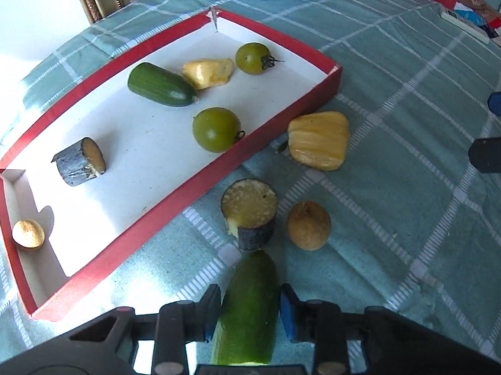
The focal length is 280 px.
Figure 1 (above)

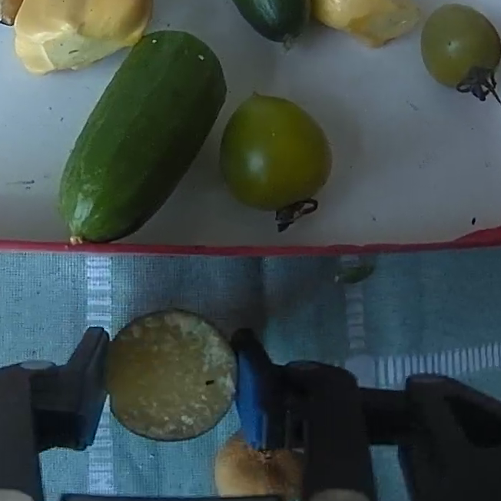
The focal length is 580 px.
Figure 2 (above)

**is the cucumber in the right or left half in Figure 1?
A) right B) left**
B

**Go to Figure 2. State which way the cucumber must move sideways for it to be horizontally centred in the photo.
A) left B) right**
B

